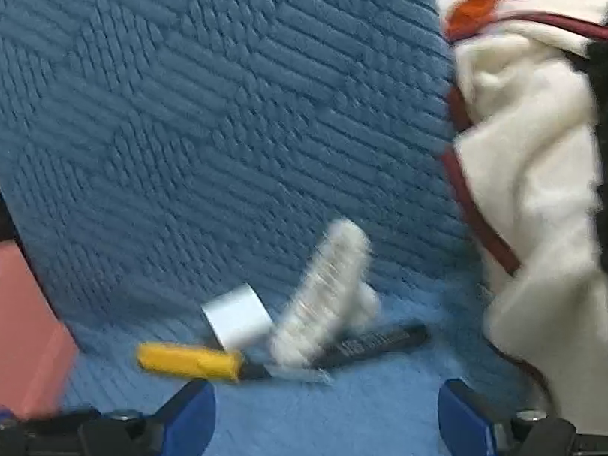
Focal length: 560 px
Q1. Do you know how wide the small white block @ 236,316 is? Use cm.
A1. 4.3

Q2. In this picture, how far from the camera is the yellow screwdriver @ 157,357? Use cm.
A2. 41.4

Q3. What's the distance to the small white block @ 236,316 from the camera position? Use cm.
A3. 41.7

